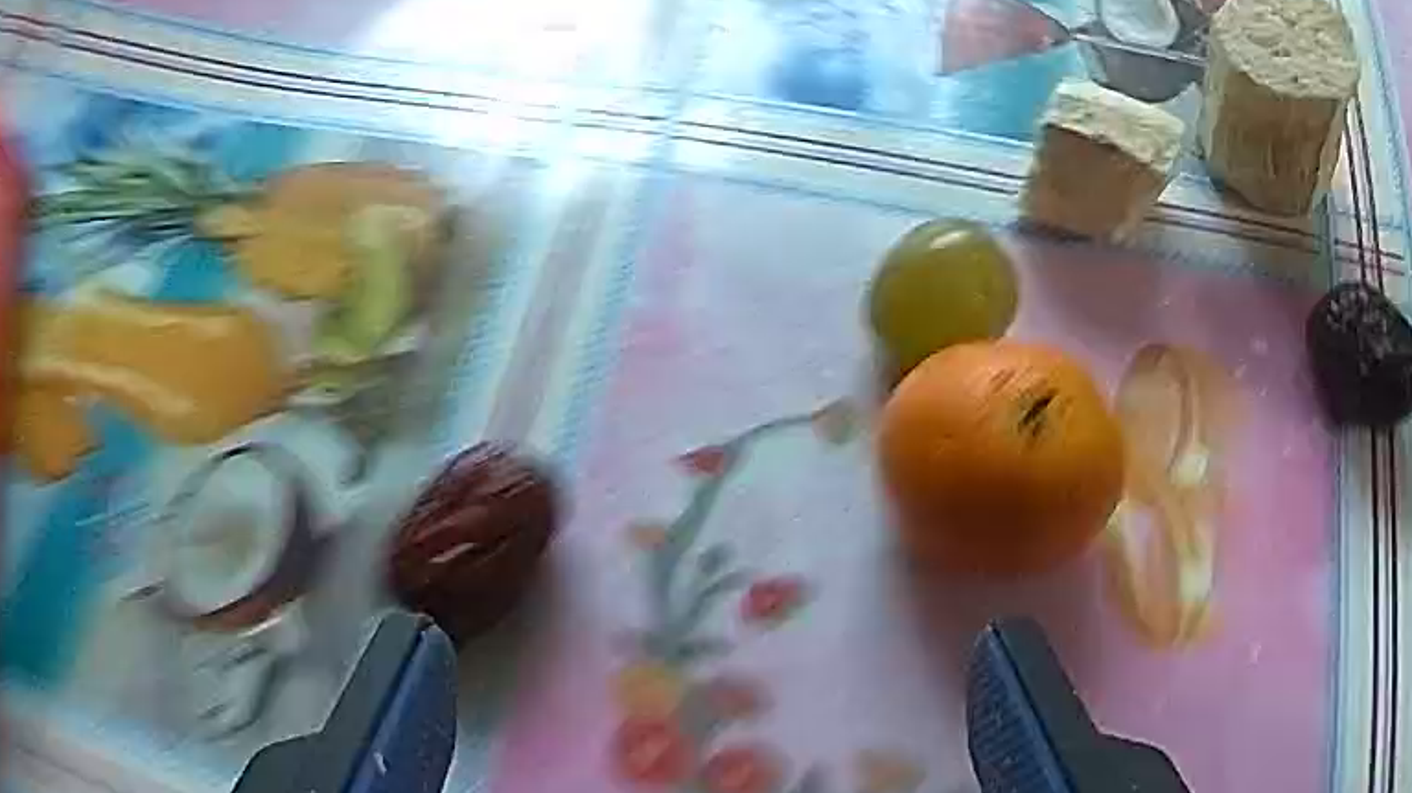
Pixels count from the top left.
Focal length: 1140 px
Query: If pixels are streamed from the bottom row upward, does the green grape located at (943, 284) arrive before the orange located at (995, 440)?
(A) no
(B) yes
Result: A
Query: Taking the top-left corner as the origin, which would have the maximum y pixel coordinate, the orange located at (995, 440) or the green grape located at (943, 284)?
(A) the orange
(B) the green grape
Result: A
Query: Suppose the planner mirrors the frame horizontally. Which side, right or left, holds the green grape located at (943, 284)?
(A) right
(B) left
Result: B
